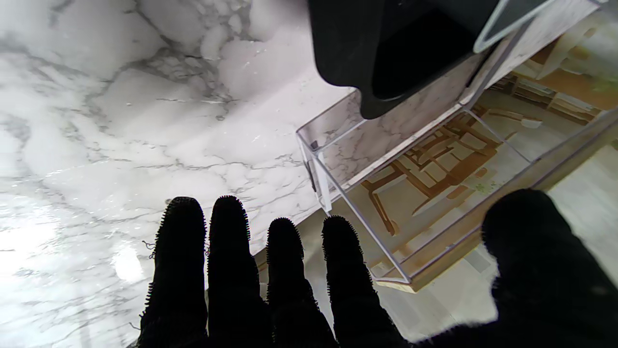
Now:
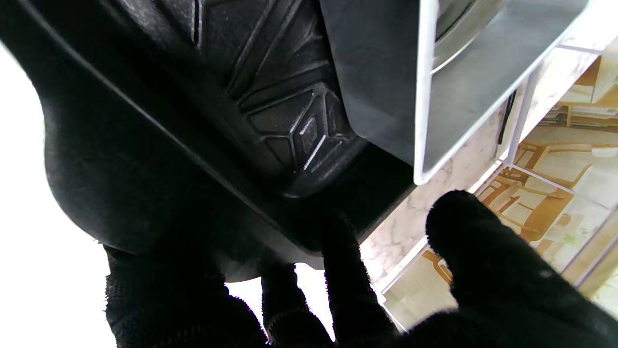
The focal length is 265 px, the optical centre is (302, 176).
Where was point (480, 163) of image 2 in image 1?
[446, 101]
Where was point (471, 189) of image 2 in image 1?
[424, 128]
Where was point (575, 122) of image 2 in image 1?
[517, 92]
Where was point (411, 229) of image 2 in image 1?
[370, 149]
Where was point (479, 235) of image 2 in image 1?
on the gripper
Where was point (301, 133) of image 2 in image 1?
out of view
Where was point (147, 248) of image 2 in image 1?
moved
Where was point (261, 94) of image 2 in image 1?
out of view
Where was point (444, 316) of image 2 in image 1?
on the gripper
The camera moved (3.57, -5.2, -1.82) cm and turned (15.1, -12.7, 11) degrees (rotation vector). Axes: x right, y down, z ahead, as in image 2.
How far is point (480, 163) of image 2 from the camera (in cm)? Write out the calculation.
Same point in image 1: (446, 101)
Lens distortion: small
Without the rotation = (446, 101) rotated by (-15.1, 12.7, -11) degrees = (509, 133)
Parallax in y = 133 - 163 = -30 px
Pixels from centre = 133 - 176 = -43 px
Depth = (focal length × move down - pixels from centre × move ahead) / parallax = (265 × (-5.2) - (-43) × (-1.82)) / (-30) = (-1378 - 78.26) / (-30) = -1456.26 / (-30) = 48.5 cm
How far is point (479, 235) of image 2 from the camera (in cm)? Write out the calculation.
Same point in image 1: it moves with the camera, so can't triangulate
Estimated depth ≈ 6.7 cm
